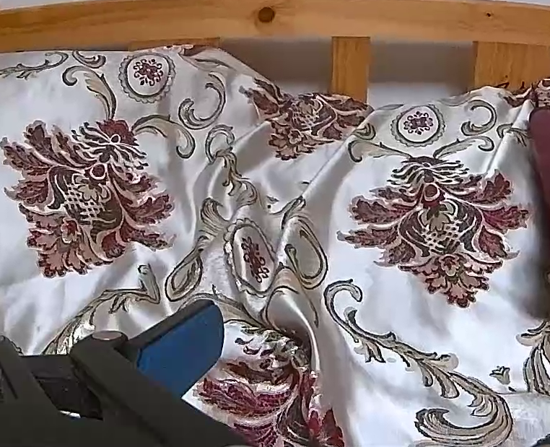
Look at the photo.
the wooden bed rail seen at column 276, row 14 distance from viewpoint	64 cm.
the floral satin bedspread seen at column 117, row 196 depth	48 cm.
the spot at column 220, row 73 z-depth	63 cm.
